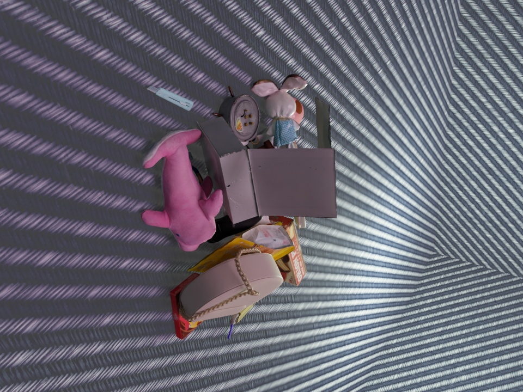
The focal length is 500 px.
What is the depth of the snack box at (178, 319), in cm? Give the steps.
Opposite edges: (184, 280), (186, 337)
True span across the view ≈ 13.2 cm
Apparent span = √((186 − 184)² + (337 − 280)²) = 57 px
Depth = focal length × true span ÷ apparent span = 500 × 13.2 ÷ 57 = 115.8 cm
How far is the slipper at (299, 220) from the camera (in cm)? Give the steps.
Opposite edges: (292, 143), (302, 228)
True span across the view ≈ 22.7 cm
Apparent span = √((302 − 292)² + (228 − 143)²) = 86 px
Depth = focal length × true span ÷ apparent span = 500 × 22.7 ÷ 86 = 132.0 cm
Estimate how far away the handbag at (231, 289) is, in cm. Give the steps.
Opposite edges: (182, 314), (275, 260)
True span across the view ≈ 23.5 cm
Apparent span = √((275 − 182)² + (314 − 260)²) = 108 px
Depth = focal length × true span ÷ apparent span = 500 × 23.5 ÷ 108 = 108.8 cm
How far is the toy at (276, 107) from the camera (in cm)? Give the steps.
Opposite edges: (289, 74), (289, 147)
True span across the view ≈ 18.0 cm
Apparent span = 147 − 74 = 73 px
Depth = focal length × true span ÷ apparent span = 500 × 18.0 ÷ 73 = 123.3 cm
